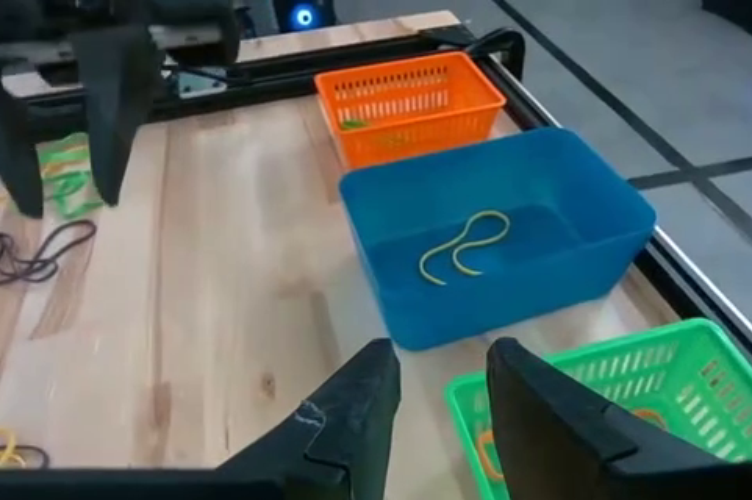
What left/right and up/down correction puts the green basket @ (673, 372) dead ahead of the jaws?

right: 144 mm and down: 97 mm

What left/right and up/down correction puts the orange basket @ (397, 130) dead ahead of the jaws?

left: 14 mm and up: 20 mm

left or right of the gripper, the blue basket @ (533, 177)?

right

How much more must the gripper move forward for its fingers to be level with the blue basket @ (533, 177)?

roughly 322 mm

What's the depth to the green basket @ (673, 372)?

roughly 287 mm

how far forward must the claw go to be level with the orange basket @ (397, 130)

roughly 347 mm

